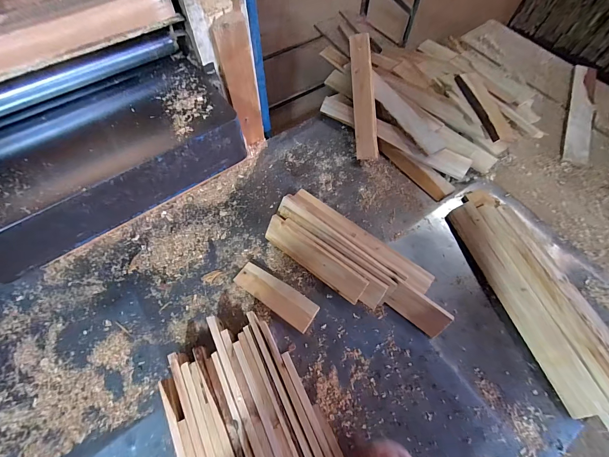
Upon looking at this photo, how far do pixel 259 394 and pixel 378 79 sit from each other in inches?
36.78

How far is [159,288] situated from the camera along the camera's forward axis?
2.189 ft

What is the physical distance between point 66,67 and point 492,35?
1.34 metres

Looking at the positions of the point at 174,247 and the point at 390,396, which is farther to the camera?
the point at 174,247

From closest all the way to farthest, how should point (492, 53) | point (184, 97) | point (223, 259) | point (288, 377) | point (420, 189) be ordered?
point (288, 377)
point (184, 97)
point (223, 259)
point (420, 189)
point (492, 53)

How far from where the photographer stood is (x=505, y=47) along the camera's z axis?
103.9 centimetres

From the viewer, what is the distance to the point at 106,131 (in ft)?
1.79

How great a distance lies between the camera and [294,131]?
0.90 m

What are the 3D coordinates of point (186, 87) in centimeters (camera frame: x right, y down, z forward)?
(-25.1, -30.0, 60.4)

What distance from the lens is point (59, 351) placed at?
60.2cm

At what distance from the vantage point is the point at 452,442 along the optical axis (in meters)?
0.54

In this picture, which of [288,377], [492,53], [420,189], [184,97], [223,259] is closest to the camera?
[288,377]

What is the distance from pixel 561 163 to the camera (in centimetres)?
84.1

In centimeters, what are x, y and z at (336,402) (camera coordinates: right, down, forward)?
(6.5, 35.2, 57.4)

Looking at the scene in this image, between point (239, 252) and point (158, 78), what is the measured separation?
43.0 cm

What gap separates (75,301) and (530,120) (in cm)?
130.2

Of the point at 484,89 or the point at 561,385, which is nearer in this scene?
the point at 561,385

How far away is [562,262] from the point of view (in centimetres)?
70.1

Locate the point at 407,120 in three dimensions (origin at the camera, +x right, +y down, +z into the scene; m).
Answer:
(0.306, -0.320, 0.839)

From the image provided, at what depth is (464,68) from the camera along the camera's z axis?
3.074 feet

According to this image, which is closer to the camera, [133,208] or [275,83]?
[133,208]

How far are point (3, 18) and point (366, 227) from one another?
754 millimetres

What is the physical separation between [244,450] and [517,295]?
64.7 centimetres
